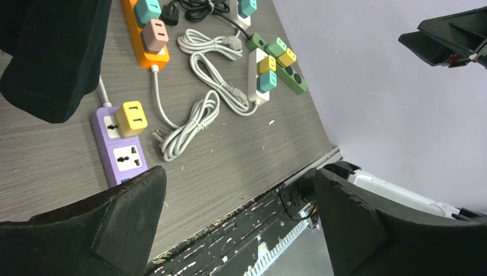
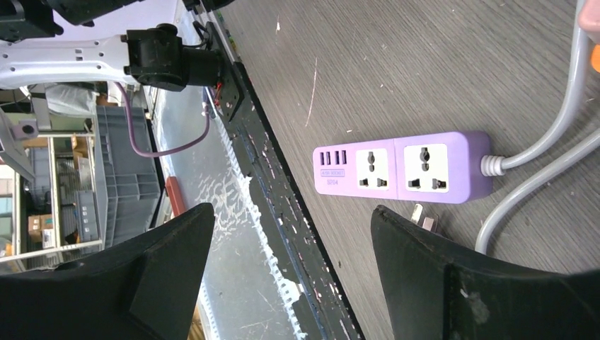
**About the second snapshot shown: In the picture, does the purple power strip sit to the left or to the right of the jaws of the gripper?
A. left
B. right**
B

